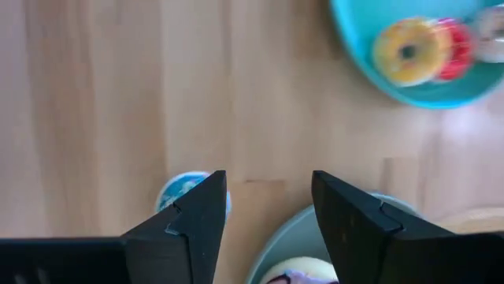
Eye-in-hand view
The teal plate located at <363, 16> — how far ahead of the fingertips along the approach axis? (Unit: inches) Roughly 4.8in
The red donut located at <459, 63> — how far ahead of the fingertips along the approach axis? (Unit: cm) Roughly 11.6cm
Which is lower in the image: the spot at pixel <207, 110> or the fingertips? The fingertips
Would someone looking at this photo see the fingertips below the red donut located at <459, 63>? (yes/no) Yes
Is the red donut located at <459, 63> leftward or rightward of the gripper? Right
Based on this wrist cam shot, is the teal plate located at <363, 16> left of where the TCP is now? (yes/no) No
